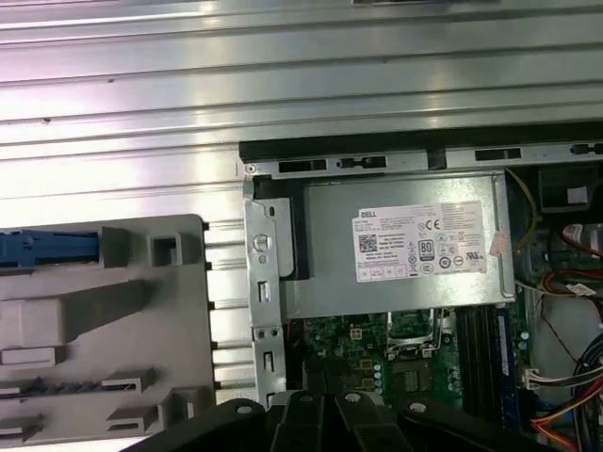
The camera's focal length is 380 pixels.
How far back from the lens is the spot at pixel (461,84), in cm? That's 38.7 cm.
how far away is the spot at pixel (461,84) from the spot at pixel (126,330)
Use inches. ~16.6 in
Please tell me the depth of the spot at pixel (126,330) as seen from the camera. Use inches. Maybe 14.3 in.
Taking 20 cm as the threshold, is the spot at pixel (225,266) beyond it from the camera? yep
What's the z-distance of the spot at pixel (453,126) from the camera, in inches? About 15.2 in from the camera.
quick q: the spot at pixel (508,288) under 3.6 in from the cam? nope
